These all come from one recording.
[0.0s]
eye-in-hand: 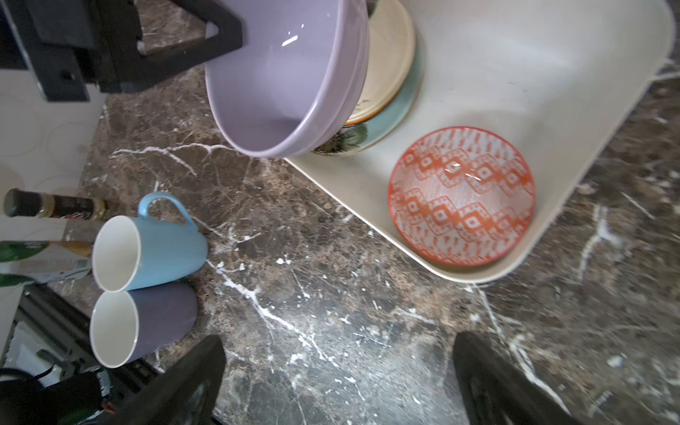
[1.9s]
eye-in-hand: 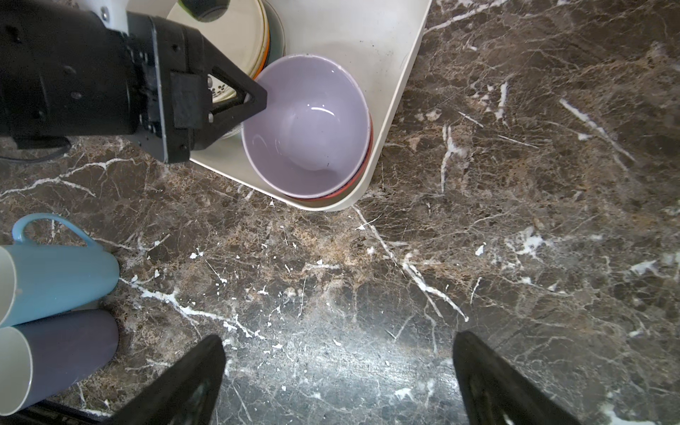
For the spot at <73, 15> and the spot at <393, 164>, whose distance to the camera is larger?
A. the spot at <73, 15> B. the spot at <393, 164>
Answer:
B
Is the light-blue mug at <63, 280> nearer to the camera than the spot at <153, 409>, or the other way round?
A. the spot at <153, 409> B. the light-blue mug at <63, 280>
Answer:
A
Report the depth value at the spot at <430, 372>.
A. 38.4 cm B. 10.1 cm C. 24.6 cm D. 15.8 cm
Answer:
C
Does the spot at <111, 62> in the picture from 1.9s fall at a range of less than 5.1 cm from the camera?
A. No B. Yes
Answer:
A
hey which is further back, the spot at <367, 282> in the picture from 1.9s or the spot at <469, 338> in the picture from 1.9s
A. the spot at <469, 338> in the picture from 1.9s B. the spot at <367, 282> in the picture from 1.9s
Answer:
B
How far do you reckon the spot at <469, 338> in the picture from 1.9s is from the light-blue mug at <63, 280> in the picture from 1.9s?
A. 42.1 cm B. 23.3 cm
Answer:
A
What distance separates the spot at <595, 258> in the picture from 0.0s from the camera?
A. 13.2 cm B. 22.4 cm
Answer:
B
